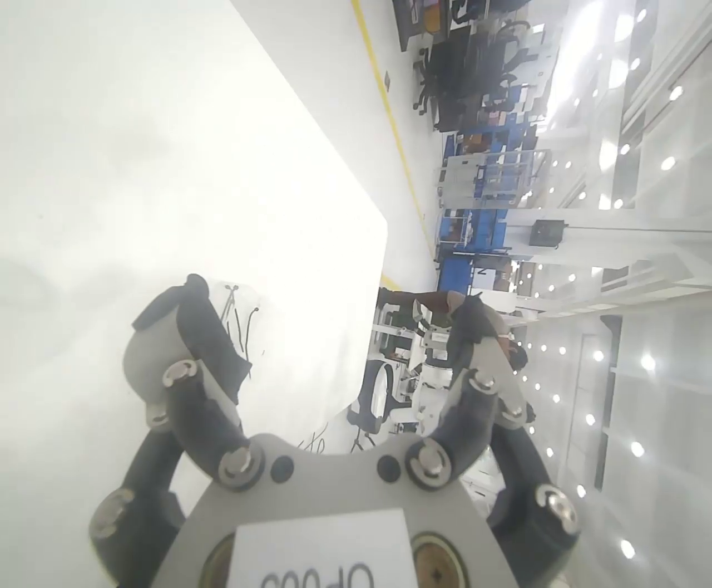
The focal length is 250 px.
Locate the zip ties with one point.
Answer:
(239, 323)

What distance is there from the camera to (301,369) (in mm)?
486

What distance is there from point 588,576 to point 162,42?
266.02 inches

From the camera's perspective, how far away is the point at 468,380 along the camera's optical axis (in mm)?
81

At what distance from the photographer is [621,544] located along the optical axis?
338.1 centimetres

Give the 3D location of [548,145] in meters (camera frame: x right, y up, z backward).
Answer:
(4.124, 2.934, -4.971)

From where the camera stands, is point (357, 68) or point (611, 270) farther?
point (611, 270)

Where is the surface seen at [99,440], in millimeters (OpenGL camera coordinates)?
(-208, -126, -212)

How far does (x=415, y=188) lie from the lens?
3656 millimetres

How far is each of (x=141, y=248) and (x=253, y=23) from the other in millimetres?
1338

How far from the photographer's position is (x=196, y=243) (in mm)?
266

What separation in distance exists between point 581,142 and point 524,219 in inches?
74.05

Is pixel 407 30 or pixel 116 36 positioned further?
pixel 407 30

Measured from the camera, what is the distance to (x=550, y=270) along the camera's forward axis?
211.32 inches

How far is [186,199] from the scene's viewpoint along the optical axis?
9.90 inches

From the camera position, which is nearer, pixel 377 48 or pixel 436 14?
pixel 377 48

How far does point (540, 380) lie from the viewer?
5491mm

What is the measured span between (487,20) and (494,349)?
4132 mm
